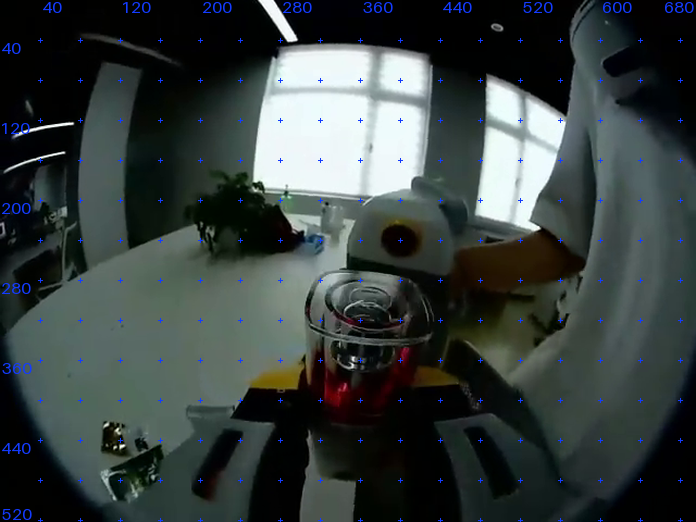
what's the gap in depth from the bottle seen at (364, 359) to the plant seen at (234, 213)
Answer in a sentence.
It's 745 millimetres deeper.
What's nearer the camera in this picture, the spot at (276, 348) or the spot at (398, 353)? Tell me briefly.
Should be the spot at (398, 353).
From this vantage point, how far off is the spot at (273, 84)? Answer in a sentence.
The spot at (273, 84) sits about 1902 millimetres away.
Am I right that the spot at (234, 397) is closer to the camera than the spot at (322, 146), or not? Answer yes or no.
Yes
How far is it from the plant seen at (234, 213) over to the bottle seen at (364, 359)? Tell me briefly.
Just about 911 millimetres.
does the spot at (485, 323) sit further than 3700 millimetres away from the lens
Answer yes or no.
No
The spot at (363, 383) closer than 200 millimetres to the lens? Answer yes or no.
Yes
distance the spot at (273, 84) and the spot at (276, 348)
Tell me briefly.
Roughly 2705 millimetres in a straight line.
